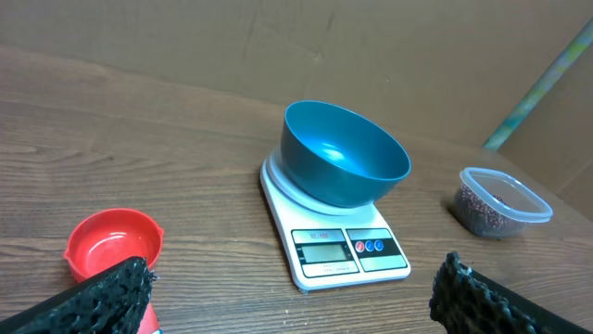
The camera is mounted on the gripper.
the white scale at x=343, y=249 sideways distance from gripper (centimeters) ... right: 5.1
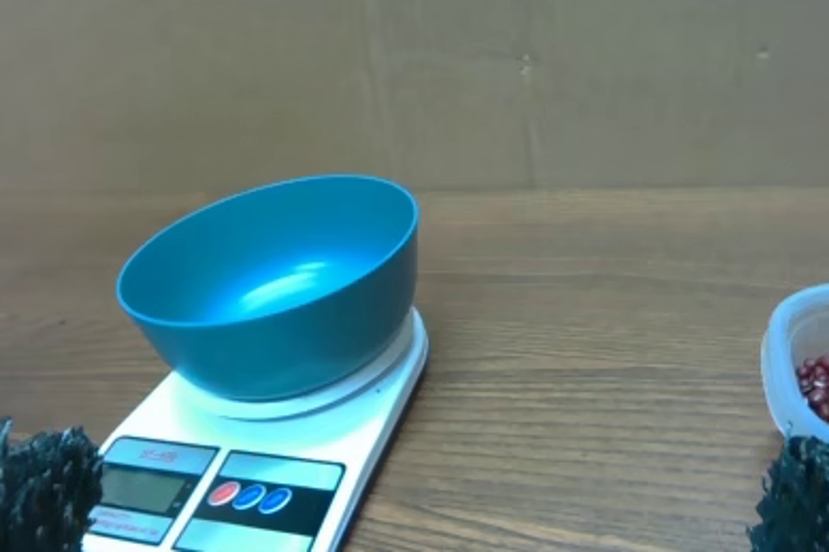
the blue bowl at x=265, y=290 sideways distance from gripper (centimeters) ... left: 11.6
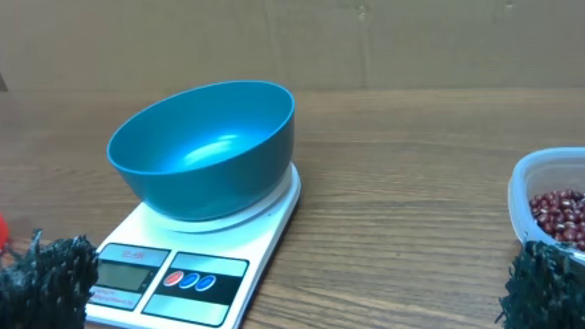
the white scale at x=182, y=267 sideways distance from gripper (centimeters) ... left: 10.0
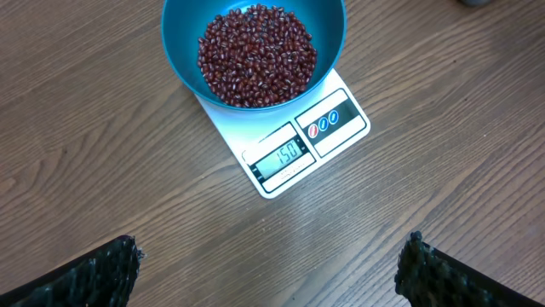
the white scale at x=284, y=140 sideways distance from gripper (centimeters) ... right: 1.3
